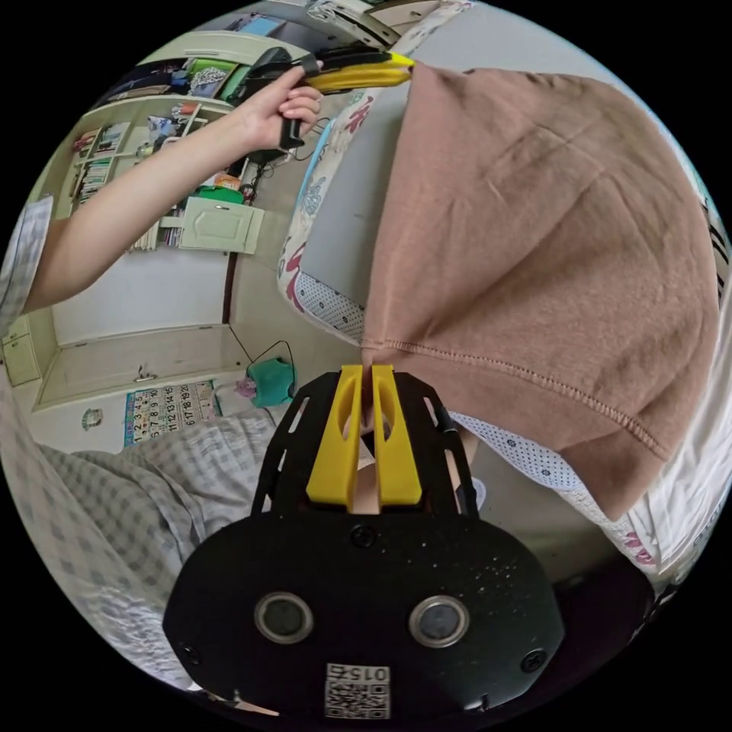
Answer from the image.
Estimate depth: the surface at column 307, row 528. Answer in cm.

4.6

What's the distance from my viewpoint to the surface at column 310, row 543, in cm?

4.3

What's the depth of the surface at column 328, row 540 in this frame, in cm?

4.4

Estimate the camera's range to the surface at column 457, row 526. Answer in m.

0.045

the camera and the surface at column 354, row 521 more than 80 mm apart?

no

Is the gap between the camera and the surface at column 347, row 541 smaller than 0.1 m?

yes

